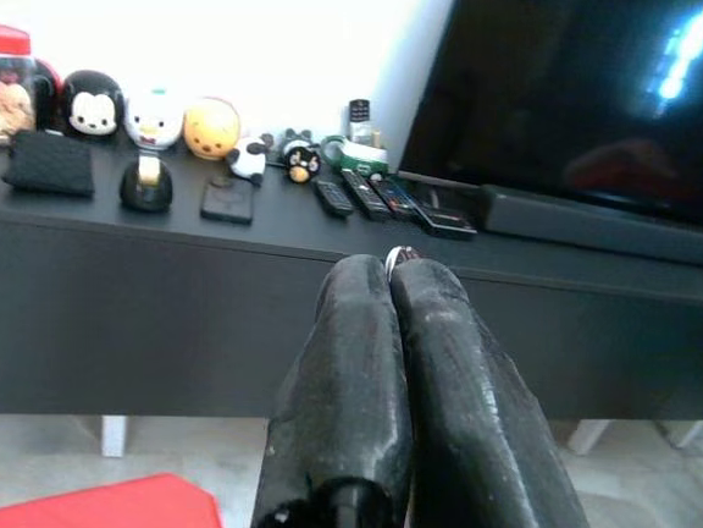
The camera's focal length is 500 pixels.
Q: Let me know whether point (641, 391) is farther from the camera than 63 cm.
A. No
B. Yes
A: B
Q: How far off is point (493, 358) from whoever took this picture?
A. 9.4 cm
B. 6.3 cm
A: B
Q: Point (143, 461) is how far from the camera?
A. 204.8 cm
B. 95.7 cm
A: B
